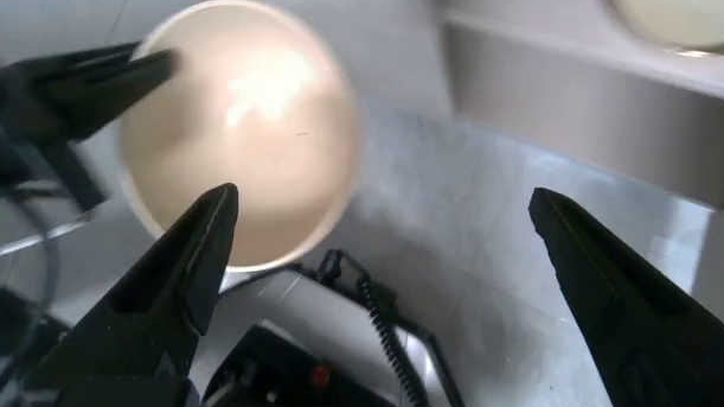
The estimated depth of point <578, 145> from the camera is 0.573 m.
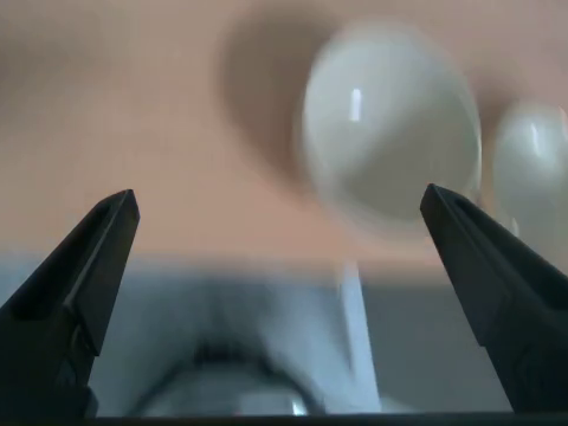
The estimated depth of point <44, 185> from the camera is 0.203 m.
